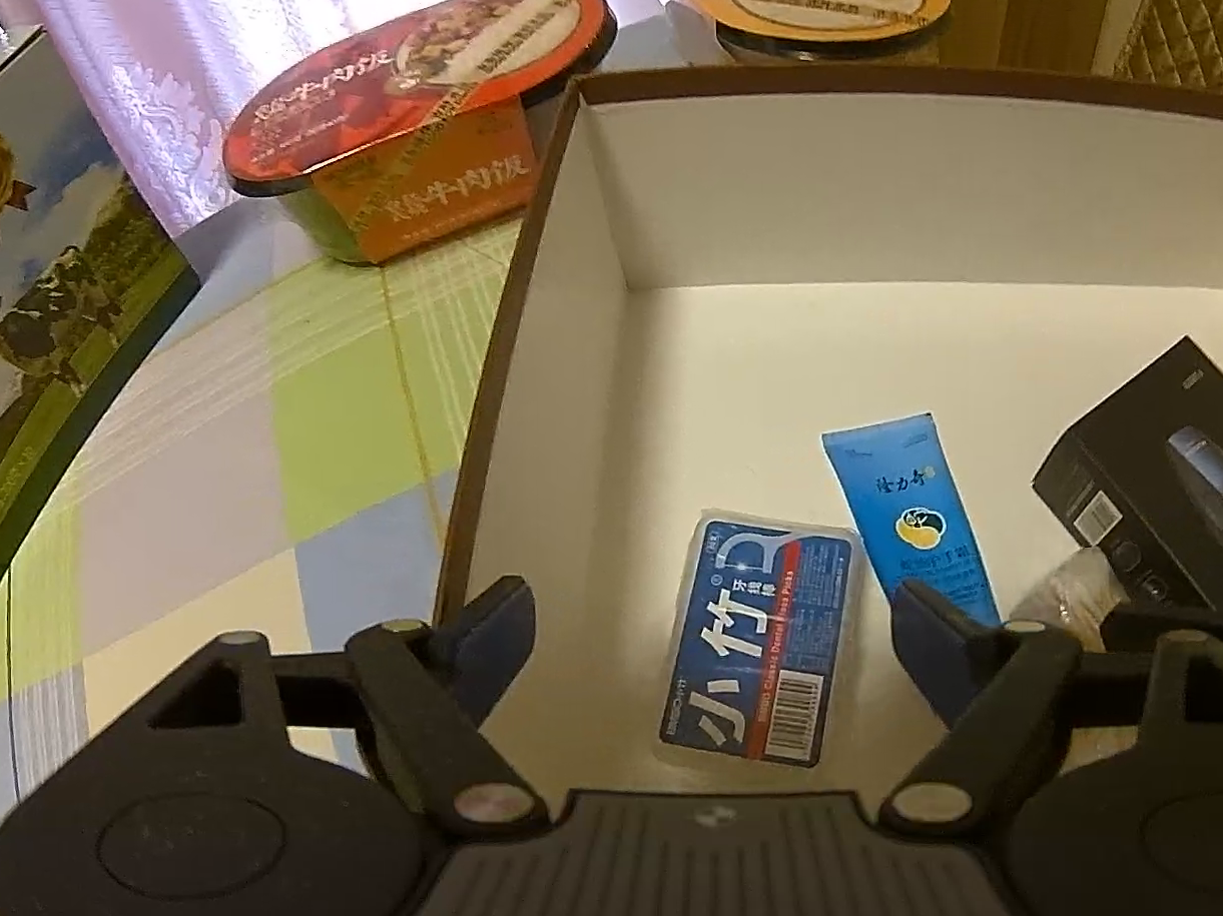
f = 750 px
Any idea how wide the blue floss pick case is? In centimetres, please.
5.2 cm
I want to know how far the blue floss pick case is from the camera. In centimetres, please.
21.9 cm
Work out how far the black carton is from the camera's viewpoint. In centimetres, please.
21.7 cm
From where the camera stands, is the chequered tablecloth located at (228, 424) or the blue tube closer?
the blue tube
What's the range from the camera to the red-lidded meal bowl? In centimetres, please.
30.0 cm
